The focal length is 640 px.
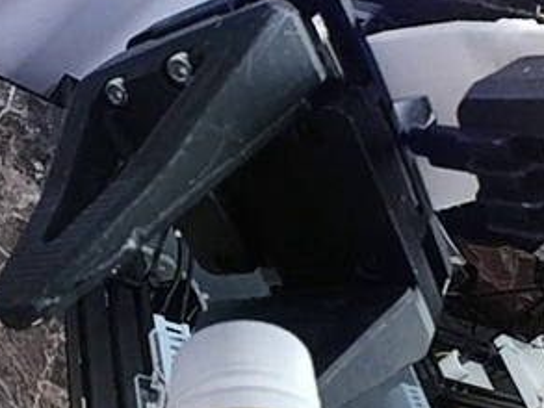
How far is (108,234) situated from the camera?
4.20 inches

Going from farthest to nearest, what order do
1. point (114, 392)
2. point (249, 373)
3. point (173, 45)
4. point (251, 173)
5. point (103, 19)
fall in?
1. point (103, 19)
2. point (114, 392)
3. point (251, 173)
4. point (173, 45)
5. point (249, 373)

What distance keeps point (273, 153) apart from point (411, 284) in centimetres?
4.8

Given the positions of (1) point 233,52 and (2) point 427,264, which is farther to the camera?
(2) point 427,264

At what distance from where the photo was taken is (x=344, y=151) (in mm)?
145

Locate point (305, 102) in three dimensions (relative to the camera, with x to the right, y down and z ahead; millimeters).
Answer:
(7, -21, 134)

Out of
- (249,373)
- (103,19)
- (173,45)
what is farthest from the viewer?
(103,19)

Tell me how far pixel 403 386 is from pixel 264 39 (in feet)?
2.385

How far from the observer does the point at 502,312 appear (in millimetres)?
3375

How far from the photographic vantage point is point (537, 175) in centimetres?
11.9

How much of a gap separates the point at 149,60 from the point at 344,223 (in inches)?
2.41

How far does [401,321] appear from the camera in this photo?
0.505 ft

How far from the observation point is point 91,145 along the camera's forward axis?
14.2cm

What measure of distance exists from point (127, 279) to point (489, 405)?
24.01 inches

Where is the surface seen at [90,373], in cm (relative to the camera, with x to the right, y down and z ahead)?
(-13.7, 13.0, 46.0)

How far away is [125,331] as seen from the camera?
51.8 cm

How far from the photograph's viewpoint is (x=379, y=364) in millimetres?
151

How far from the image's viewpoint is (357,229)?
156mm

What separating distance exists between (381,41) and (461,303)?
3.260 metres

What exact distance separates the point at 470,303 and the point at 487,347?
7.707ft

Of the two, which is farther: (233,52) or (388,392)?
(388,392)

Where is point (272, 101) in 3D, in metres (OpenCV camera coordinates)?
(0.000, -0.021, 0.127)

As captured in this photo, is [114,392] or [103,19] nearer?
[114,392]
